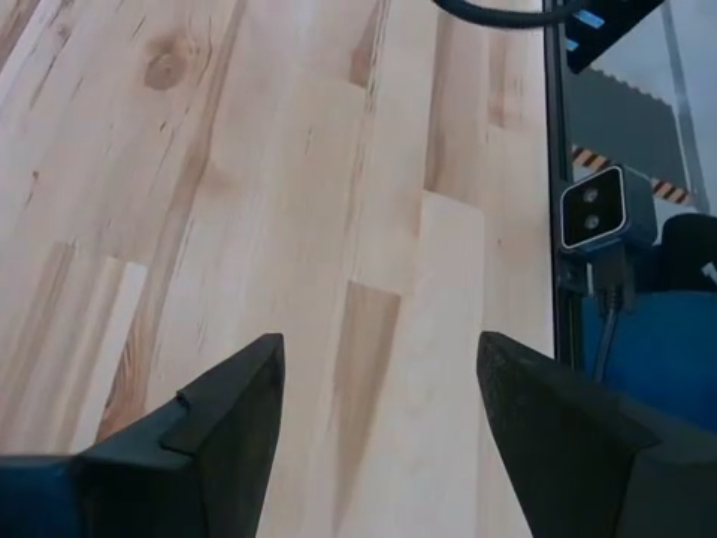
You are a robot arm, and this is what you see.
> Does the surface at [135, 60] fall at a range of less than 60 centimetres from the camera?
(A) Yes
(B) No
A
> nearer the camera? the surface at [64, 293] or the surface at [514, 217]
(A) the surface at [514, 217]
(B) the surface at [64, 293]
B
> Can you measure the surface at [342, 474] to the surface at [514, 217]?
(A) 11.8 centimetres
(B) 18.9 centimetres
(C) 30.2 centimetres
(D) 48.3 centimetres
B
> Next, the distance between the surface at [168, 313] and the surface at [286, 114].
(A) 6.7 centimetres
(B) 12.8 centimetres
B
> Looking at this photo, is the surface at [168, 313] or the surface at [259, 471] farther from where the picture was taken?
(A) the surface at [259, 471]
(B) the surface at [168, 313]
B
